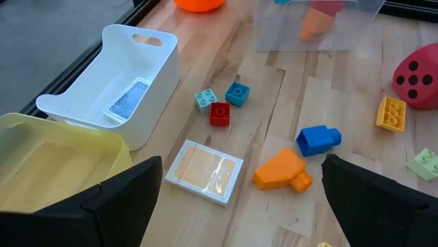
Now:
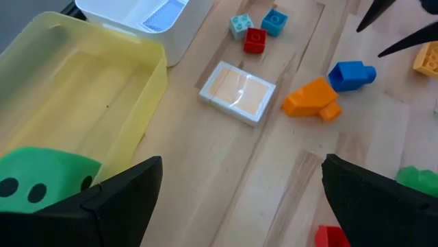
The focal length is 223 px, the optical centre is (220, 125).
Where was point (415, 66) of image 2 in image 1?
[377, 123]
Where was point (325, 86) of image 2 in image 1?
[292, 156]
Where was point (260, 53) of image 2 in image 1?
[226, 126]
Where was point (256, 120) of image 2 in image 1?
[226, 201]
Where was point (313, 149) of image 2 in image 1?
[289, 224]
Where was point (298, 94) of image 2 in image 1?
[266, 169]
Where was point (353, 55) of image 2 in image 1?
[318, 117]
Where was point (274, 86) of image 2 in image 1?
[241, 161]
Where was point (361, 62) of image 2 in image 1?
[324, 126]
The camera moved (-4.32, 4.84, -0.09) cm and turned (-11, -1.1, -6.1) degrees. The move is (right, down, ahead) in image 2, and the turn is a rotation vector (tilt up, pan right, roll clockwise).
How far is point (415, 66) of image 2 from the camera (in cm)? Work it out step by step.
Same point in image 1: (377, 123)
Lens distortion: small
With the camera's turn undone = (377, 123) rotated by (11, 1.1, 6.1) degrees = (387, 97)
Disparity in y = 97 - 66 = 31 px
Pixels from centre = 97 - 125 = -28 px
Depth = (focal length · move down - pixels from centre · move ahead) / disparity = (223 · 4.84 - (-28) · (-0.09)) / 31 = (1079.32 - 2.52) / 31 = 1076.8 / 31 = 34.7 cm
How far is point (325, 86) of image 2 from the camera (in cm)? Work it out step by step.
Same point in image 1: (292, 156)
Lens distortion: small
With the camera's turn undone = (292, 156) rotated by (11, 1.1, 6.1) degrees = (294, 121)
Disparity in y = 121 - 86 = 35 px
Pixels from centre = 121 - 125 = -4 px
Depth = (focal length · move down - pixels from centre · move ahead) / disparity = (223 · 4.84 - (-4) · (-0.09)) / 35 = (1079.32 - 0.36) / 35 = 1078.96 / 35 = 30.8 cm
